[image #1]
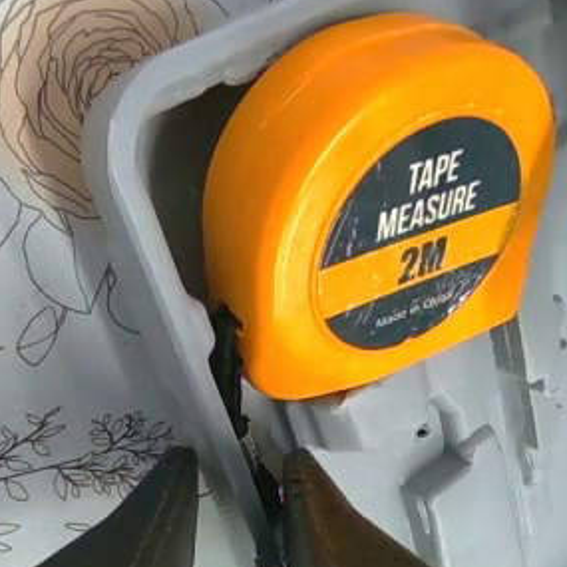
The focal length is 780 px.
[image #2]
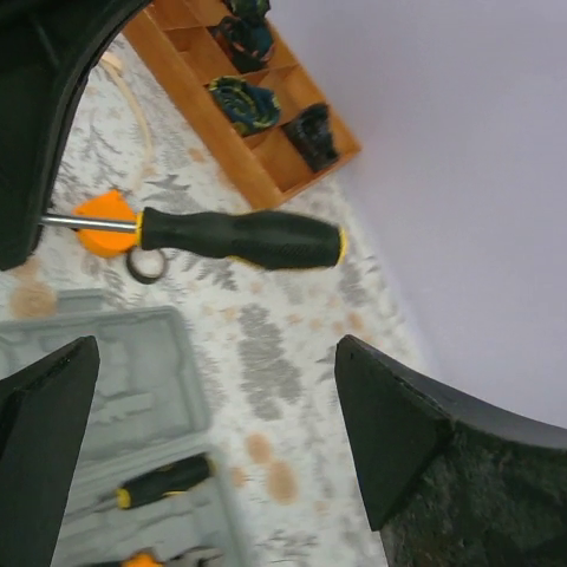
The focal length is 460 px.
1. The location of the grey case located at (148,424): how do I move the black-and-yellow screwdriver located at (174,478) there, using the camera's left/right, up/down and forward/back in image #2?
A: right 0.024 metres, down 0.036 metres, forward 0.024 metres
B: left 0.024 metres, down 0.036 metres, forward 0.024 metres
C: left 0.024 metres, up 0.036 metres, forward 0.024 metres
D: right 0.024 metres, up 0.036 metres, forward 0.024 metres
C
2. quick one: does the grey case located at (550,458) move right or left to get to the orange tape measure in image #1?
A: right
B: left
B
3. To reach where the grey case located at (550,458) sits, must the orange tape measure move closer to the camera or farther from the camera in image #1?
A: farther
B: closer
A
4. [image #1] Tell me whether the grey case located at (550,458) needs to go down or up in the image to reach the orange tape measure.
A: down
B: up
B
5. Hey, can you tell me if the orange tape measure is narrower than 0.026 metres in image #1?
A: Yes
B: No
B
